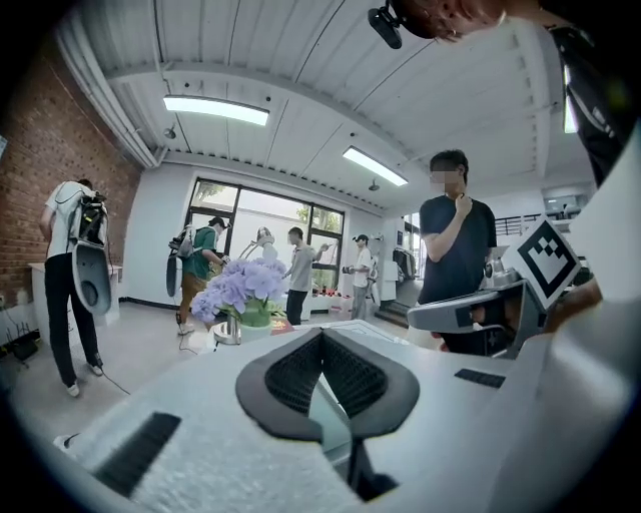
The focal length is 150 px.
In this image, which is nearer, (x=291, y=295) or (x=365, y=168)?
(x=291, y=295)

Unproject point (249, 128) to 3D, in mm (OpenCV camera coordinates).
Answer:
(-1001, -1771, 1635)

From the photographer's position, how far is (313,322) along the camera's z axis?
2721mm

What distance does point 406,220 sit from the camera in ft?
16.728

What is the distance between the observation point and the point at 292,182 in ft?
9.456

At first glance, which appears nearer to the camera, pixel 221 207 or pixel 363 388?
pixel 363 388

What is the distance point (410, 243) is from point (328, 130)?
16.210ft

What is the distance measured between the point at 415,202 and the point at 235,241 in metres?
4.132

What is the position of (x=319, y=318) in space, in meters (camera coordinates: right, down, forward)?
(-0.026, 1.281, 2.908)

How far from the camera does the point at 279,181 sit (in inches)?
109.19

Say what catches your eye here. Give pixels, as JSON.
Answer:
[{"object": "flower", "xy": [241, 286]}]

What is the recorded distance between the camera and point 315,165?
2491 mm

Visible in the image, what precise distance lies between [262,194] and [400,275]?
13.190 feet

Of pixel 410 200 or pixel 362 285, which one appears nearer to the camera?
pixel 362 285

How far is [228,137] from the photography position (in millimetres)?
1759

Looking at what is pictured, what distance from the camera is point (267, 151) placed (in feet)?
7.066

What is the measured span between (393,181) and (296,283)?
211.1 cm

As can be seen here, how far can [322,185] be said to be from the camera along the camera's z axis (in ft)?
10.440
